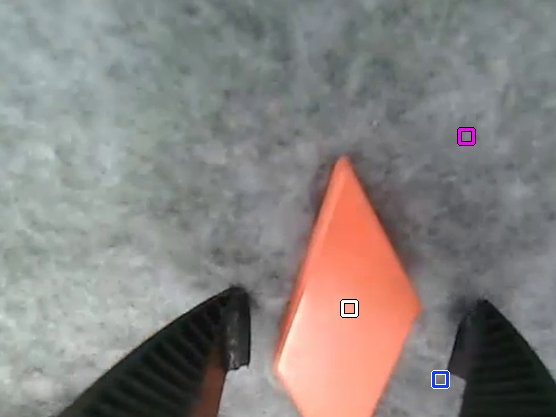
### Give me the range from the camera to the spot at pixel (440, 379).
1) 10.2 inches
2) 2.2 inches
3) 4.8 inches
3

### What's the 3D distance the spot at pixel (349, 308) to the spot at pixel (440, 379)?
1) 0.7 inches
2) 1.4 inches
2

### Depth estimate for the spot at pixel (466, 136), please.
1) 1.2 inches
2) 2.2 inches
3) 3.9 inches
3

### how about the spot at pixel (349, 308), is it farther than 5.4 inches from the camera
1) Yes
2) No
2

